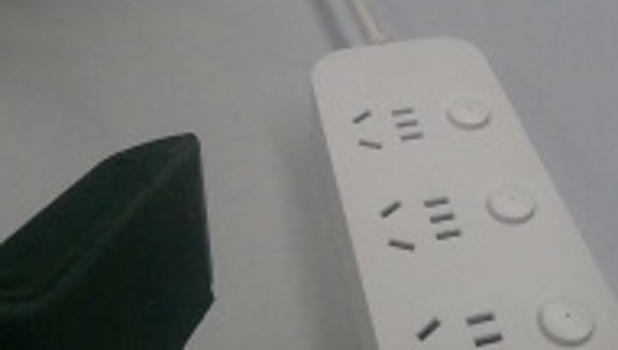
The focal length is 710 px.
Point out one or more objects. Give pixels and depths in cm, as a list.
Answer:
- strip [496,270]: 19.6 cm

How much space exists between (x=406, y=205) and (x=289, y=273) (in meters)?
0.049

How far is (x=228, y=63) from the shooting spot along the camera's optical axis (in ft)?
1.031

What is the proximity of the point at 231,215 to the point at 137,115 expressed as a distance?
0.067 metres

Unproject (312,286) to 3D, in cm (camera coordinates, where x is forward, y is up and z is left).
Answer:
(23.6, -3.6, -0.2)

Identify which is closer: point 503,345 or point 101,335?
point 101,335

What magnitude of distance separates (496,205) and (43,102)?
19.2 cm

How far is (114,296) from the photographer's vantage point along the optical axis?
0.075m

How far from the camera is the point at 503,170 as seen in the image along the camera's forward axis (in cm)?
22.1

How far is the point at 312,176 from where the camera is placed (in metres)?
0.268

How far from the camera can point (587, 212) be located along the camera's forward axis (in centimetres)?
24.7

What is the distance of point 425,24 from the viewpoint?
0.327m

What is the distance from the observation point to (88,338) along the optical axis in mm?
71

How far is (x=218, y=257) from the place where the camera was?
0.246 meters

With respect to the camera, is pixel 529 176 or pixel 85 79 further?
pixel 85 79

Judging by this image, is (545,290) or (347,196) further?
(347,196)

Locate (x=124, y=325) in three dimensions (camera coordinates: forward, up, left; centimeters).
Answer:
(7.7, -1.5, 1.8)

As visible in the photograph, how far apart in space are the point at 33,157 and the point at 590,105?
22.2 centimetres
